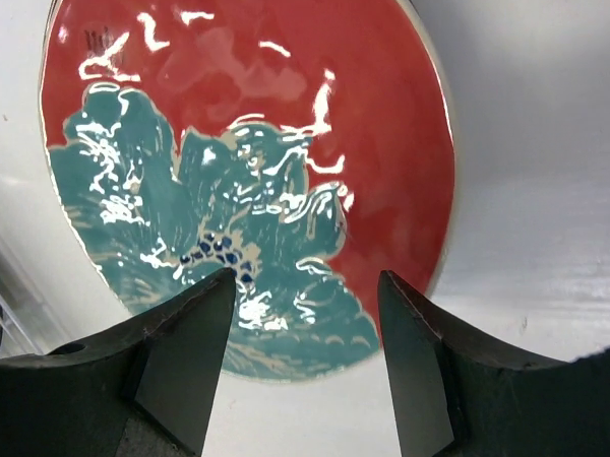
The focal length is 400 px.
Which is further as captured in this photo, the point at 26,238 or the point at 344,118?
the point at 26,238

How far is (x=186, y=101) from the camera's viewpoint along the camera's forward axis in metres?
0.19

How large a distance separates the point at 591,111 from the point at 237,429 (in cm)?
29.5

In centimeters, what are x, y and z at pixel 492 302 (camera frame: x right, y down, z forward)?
(8.9, 3.5, 18.6)

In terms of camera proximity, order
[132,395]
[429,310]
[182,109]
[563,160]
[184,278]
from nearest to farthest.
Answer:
[132,395], [429,310], [563,160], [182,109], [184,278]

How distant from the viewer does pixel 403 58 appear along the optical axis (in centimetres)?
13.3

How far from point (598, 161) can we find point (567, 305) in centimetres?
6.4

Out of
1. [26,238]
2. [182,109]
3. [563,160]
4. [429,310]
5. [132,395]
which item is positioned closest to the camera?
[132,395]

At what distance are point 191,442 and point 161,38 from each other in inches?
6.42

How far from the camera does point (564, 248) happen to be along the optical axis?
164mm

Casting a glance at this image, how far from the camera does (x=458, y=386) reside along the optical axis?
61 millimetres

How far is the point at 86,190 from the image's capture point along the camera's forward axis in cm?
21.7

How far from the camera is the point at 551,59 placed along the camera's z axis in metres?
0.14

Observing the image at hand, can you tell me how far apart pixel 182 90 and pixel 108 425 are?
15.8 centimetres

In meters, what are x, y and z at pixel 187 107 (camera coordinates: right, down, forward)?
(-0.055, -0.057, 0.190)

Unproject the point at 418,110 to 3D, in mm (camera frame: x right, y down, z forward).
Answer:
(39, -41, 137)

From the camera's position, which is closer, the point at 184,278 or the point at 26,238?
the point at 184,278

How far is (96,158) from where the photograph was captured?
0.21m

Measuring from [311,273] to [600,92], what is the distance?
0.14 metres

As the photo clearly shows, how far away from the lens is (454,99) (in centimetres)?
16.2

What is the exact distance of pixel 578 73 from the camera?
14.2 centimetres

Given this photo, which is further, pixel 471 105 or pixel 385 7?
pixel 471 105

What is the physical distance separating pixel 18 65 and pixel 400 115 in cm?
25.1
